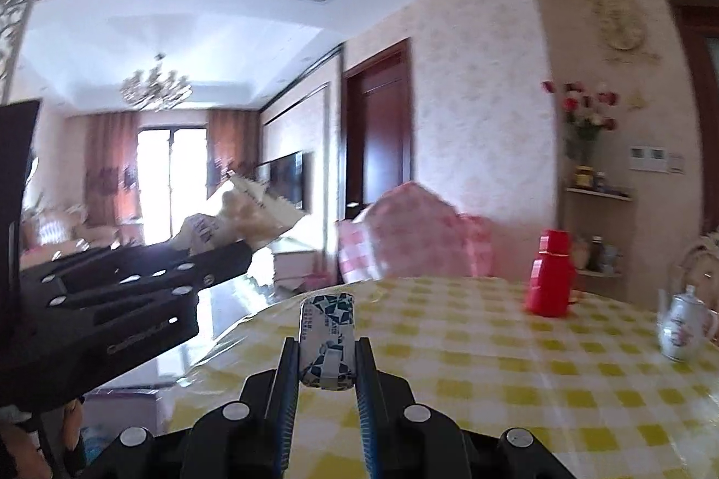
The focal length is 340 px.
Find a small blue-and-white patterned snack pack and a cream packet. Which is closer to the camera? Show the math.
Small blue-and-white patterned snack pack: pixel (328, 345), depth ≈ 12.4 cm
Cream packet: pixel (243, 220), depth ≈ 18.5 cm
Compare the depths: 12.4 < 18.5
Closer: small blue-and-white patterned snack pack
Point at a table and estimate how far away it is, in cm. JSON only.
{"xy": [516, 394], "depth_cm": 44.4}
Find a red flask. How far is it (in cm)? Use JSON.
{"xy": [552, 280], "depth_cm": 75.7}
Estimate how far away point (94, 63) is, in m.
2.757
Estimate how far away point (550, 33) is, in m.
1.057
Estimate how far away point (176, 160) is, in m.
4.988
